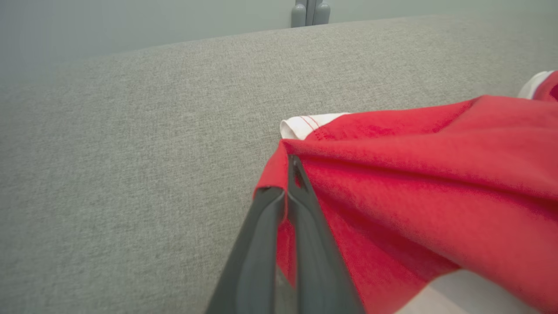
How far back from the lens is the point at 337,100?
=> It's roughly 18.0 cm from the lens.
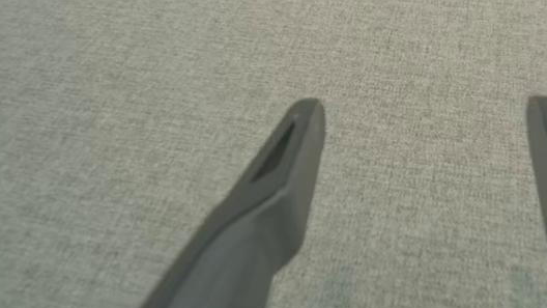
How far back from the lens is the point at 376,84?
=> It's roughly 17.7 cm from the lens.
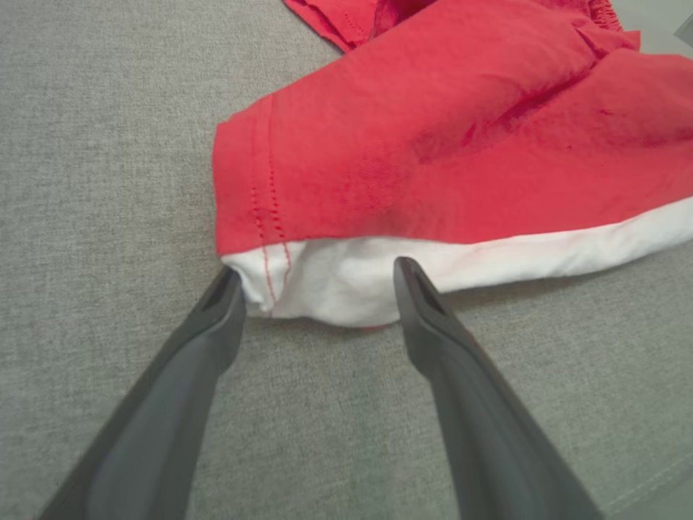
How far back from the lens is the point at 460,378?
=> It's roughly 7.2 cm from the lens.
